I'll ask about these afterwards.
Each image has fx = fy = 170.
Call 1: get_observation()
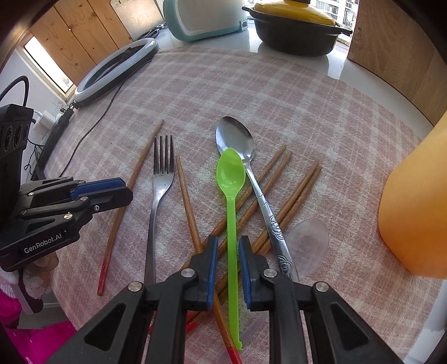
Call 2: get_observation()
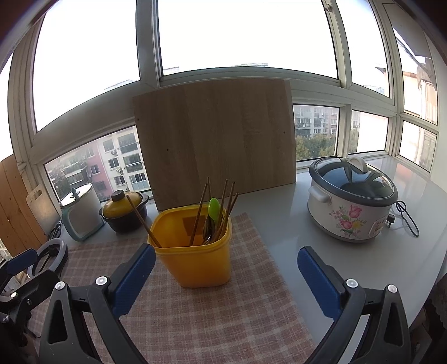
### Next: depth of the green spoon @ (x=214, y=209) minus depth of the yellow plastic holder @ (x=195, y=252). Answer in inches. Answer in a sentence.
With the yellow plastic holder @ (x=195, y=252) set to zero depth, the green spoon @ (x=214, y=209) sits at 3.2in.

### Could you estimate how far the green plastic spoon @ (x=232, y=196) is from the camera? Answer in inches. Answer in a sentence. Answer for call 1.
The green plastic spoon @ (x=232, y=196) lies at roughly 5.4in from the camera.

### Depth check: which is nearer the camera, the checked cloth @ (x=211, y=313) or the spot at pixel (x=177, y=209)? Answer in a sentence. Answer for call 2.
In the comparison between the checked cloth @ (x=211, y=313) and the spot at pixel (x=177, y=209), the closer to the camera is the checked cloth @ (x=211, y=313).

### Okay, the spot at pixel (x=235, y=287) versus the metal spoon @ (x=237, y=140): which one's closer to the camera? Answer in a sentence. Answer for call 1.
Of the spot at pixel (x=235, y=287) and the metal spoon @ (x=237, y=140), the camera is closer to the spot at pixel (x=235, y=287).

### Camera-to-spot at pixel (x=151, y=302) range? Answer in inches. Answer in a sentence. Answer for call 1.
The spot at pixel (x=151, y=302) appears at a camera distance of 2.4in.

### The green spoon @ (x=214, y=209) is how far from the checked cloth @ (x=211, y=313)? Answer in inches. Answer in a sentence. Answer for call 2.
As the crow flies, the checked cloth @ (x=211, y=313) to the green spoon @ (x=214, y=209) is 8.1in.

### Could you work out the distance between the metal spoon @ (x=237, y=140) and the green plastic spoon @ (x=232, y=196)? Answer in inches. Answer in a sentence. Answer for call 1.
A straight line from the metal spoon @ (x=237, y=140) to the green plastic spoon @ (x=232, y=196) would be 2.1in long.

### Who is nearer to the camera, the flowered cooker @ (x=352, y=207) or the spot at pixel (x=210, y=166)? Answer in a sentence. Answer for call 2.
Comparing the flowered cooker @ (x=352, y=207) with the spot at pixel (x=210, y=166), the nearer to the camera is the flowered cooker @ (x=352, y=207).

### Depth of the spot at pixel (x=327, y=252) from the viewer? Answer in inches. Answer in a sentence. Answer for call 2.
As far as I can tell, the spot at pixel (x=327, y=252) is 13.9in from the camera.

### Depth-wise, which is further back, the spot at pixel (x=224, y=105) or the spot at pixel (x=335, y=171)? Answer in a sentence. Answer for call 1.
When the spot at pixel (x=224, y=105) and the spot at pixel (x=335, y=171) are compared by camera distance, the farther is the spot at pixel (x=224, y=105).

